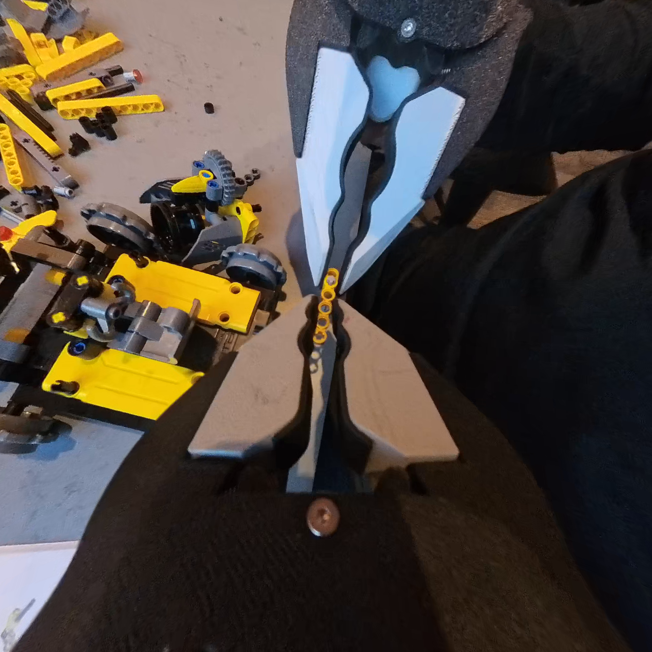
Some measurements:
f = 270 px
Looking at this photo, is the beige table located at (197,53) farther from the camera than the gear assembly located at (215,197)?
yes
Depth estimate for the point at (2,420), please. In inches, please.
4.5 inches
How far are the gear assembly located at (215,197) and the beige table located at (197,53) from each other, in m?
0.207 meters
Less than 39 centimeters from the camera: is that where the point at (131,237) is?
yes
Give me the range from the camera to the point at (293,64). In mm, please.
115 millimeters
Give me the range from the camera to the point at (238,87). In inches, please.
9.6 inches
